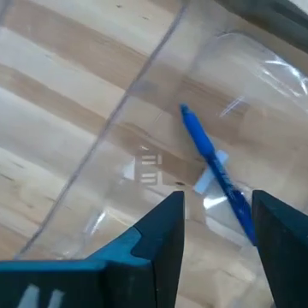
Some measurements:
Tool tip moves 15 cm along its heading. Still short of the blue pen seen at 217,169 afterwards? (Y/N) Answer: N
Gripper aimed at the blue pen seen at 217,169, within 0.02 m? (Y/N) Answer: N
